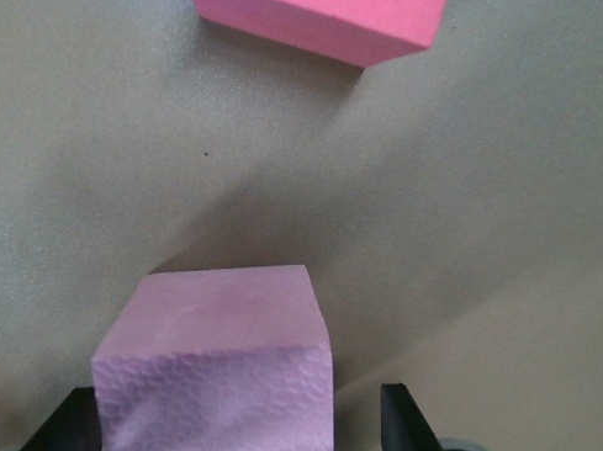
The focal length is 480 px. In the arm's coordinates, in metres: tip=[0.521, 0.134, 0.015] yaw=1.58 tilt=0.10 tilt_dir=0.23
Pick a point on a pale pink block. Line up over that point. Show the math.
Pale pink block: at (215, 407)
Going straight down, the gripper lands at: (241, 391)
Error right in the image ~ -0.005 m
Error up in the image ~ 0.022 m (as if seen from straight overhead; perspective puts the point's pixel below the landing spot)
Image right, in the arm's axes = (cos(yaw), sin(yaw)) = (cos(1.58), sin(1.58)) = (-0.009, 1.000)
Image up, in the arm's axes = (-sin(yaw), cos(yaw)) = (-1.000, -0.009)
Move = error right * image right + error up * image up = -0.005 * (-0.009, 1.000) + 0.022 * (-1.000, -0.009) = (-0.022, -0.005) m
Target = tip + move = (0.521, 0.134) + (-0.022, -0.005) = (0.499, 0.129) m
Length of the move = sqrt((-0.022)**2 + (-0.005)**2) = 0.023 m
Lined up before moving (within 0.02 m)? 0.023 >= 0.02, so no
